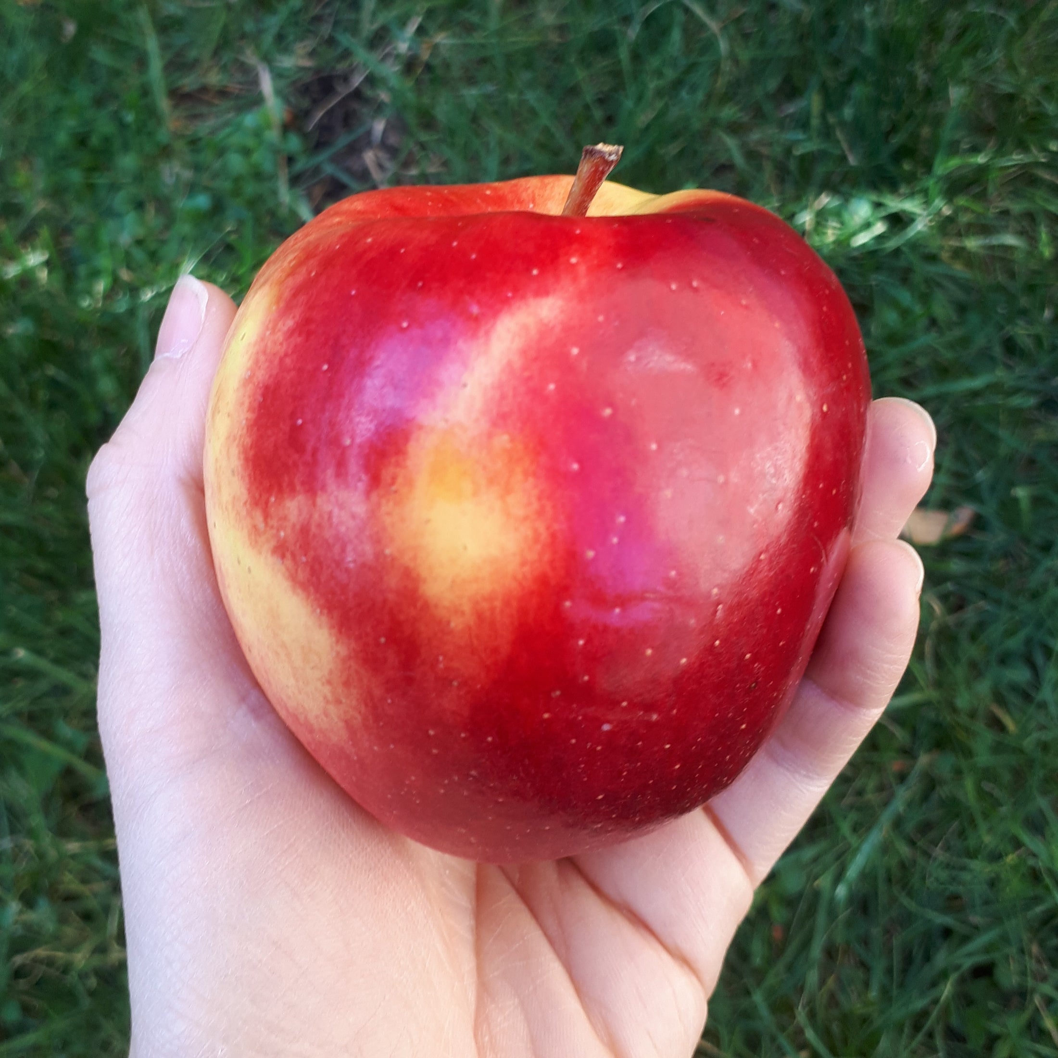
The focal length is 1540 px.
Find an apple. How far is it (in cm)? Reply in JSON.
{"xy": [532, 496], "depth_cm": 17.6}
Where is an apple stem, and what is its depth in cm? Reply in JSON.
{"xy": [590, 177], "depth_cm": 19.9}
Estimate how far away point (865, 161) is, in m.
0.297
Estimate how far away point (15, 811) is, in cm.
28.1
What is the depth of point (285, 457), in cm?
18.5
